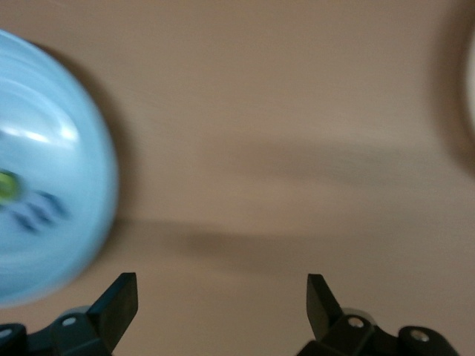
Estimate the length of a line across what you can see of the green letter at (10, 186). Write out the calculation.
Actual size ≈ 2.1 cm
Opposite edges: (10, 173), (10, 201)
Size in pixels = 201 − 173 = 28 px
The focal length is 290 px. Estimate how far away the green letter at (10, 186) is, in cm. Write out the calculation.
Distance = focal length × actual size ÷ size in pixels = 290 × 2.1 ÷ 28 = 21.8 cm
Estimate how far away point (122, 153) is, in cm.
22.1
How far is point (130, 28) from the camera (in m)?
0.21
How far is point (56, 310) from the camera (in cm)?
23.6
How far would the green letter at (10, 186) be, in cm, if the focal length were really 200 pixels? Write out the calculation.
Distance = focal length × actual size ÷ size in pixels = 200 × 2.1 ÷ 28 = 15.0 cm
